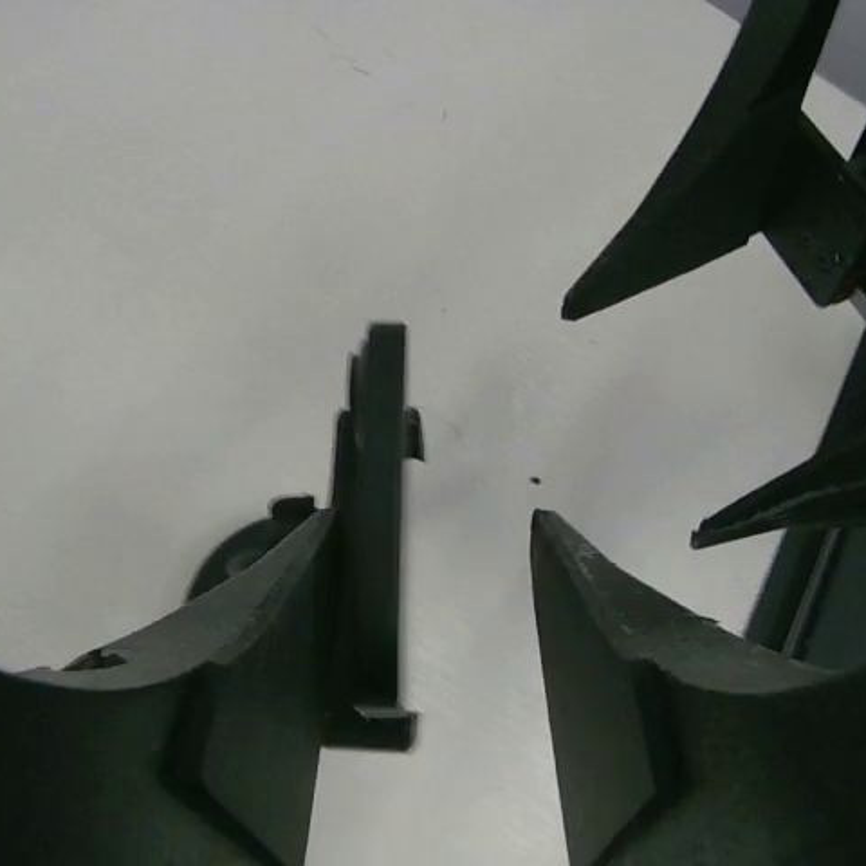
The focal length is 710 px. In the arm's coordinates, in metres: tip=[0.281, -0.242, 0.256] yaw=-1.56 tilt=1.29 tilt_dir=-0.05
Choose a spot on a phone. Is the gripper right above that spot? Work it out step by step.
Phone: pixel (383, 543)
Going straight down, the gripper lands at: (350, 652)
Offset right in the picture ≈ -0.012 m (measured parallel to the ground, though from here the point appears right of the landing spot)
Offset up in the picture ≈ -0.008 m (measured parallel to the ground, though from here the point appears above the landing spot)
Picture right, in the arm's axes = (cos(yaw), sin(yaw)) = (cos(-1.56), sin(-1.56)) = (0.011, -1.000)
Picture up, in the arm's axes = (-sin(yaw), cos(yaw)) = (1.000, 0.011)
Move = offset right × picture right + offset up × picture up = -0.012 × (0.011, -1.000) + (-0.008) × (1.000, 0.011) = (-0.008, 0.012) m
Target = tip + move = (0.281, -0.242) + (-0.008, 0.012) = (0.273, -0.230) m
Length of the move = √((-0.008)² + 0.012²) = 0.014 m
Lined up (within 0.02 m)? 0.014 < 0.02, so yes
